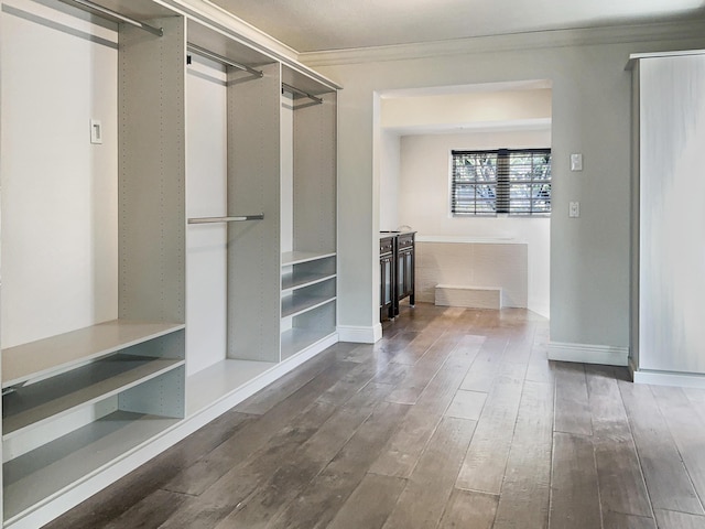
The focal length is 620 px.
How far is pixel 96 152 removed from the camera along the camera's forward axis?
2.89 metres

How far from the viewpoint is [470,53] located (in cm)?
473

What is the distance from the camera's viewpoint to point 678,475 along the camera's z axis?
2.60 m

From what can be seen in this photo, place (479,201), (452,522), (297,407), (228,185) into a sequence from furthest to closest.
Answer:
(479,201), (228,185), (297,407), (452,522)

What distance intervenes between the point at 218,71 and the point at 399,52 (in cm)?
159

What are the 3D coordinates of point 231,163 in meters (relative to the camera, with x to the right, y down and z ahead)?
(-0.80, -0.67, 4.09)

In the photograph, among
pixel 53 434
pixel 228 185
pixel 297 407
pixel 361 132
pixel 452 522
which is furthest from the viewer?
pixel 361 132

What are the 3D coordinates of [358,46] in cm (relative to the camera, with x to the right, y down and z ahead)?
(5, -172, 490)

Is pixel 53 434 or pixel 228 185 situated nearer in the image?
pixel 53 434

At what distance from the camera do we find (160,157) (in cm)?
294

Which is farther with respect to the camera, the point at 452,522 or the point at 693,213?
the point at 693,213

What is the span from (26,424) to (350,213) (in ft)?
10.9

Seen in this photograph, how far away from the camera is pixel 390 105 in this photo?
23.3ft

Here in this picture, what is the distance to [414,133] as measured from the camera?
8070mm

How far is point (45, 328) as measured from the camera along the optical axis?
2.62 meters

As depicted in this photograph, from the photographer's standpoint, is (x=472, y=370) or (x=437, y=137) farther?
(x=437, y=137)

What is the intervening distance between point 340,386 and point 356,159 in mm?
1998

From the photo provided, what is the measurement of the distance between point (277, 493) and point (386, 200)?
5.65 metres

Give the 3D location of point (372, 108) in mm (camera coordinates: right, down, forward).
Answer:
(165, -1261, 5000)

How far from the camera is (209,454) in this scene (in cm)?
280

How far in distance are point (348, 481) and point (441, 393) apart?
1.33 m

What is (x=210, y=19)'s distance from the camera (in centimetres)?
312

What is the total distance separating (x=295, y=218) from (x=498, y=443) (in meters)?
2.77
